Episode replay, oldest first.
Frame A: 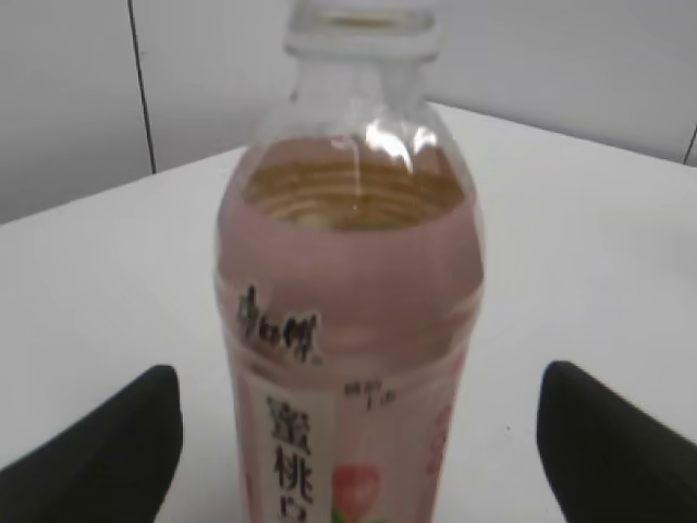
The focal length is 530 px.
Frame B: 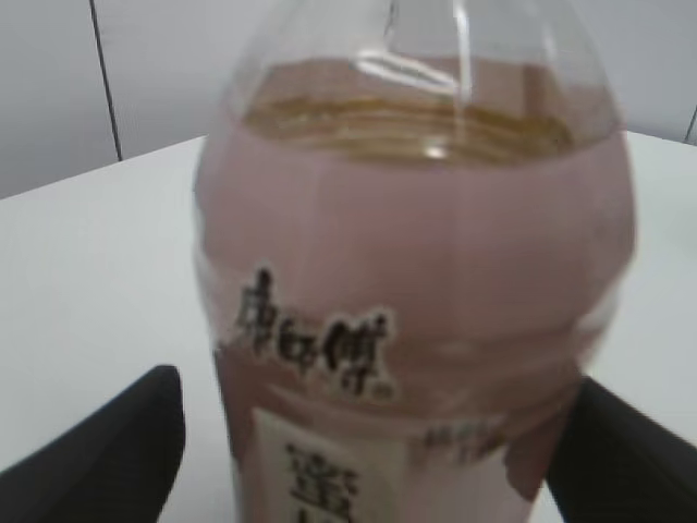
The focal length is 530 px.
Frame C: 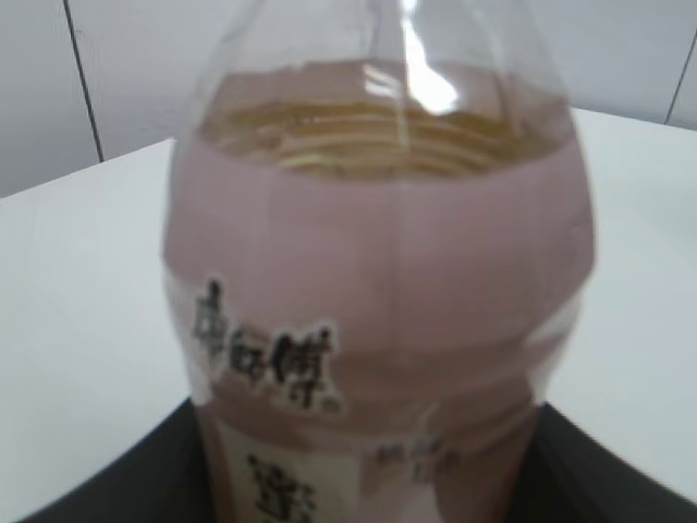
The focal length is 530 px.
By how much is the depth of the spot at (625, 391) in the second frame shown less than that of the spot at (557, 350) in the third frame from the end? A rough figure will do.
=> 7 cm
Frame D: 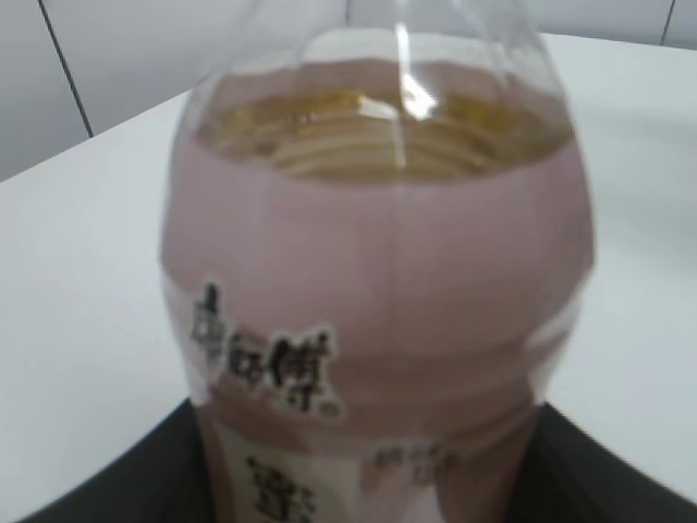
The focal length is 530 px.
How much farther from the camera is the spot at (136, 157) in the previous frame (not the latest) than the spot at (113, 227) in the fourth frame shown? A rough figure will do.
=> 13 cm
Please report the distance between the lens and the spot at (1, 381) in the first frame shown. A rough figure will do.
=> 29 cm
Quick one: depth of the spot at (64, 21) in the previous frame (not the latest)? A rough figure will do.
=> 47 cm
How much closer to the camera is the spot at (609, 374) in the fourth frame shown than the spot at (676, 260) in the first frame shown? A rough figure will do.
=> 17 cm
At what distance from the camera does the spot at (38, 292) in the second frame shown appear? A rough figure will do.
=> 31 cm
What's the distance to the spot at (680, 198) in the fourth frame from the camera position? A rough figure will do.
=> 34 cm
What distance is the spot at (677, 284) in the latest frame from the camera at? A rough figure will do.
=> 28 cm
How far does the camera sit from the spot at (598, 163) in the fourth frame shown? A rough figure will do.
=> 38 cm
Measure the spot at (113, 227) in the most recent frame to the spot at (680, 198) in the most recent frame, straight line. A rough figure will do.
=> 36 cm
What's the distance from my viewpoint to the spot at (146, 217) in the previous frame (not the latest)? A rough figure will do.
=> 39 cm
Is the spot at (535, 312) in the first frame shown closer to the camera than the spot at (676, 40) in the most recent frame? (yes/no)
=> yes
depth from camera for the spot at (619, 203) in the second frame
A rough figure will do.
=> 42 cm
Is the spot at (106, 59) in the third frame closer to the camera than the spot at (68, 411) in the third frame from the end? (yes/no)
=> no
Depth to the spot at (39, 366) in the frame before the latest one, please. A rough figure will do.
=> 26 cm
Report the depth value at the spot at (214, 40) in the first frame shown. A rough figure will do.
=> 59 cm
